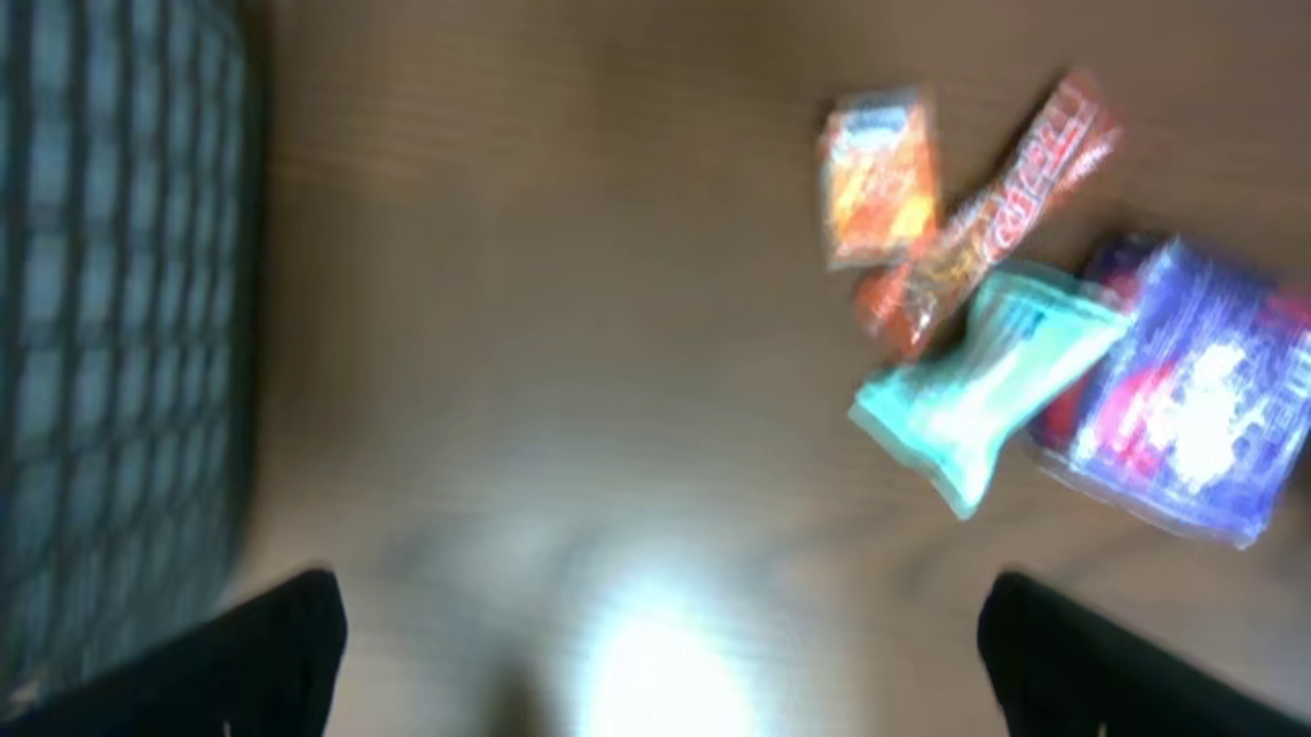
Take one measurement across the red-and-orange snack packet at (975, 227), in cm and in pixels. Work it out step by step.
Real size ≈ 19.6 cm
Edge pixels: (875, 335), (1100, 94)
Size in the image = √((1100 − 875)² + (335 − 94)²) = 330 px
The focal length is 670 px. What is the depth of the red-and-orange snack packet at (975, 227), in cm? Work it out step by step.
Distance = focal length × real size ÷ size in the image = 670 × 19.6 ÷ 330 = 39.8 cm
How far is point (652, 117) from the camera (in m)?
0.379
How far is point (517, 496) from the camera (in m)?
0.384
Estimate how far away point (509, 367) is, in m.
0.381
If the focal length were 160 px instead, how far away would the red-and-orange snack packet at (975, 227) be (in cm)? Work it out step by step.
Distance = focal length × real size ÷ size in the image = 160 × 19.6 ÷ 330 = 9.5 cm
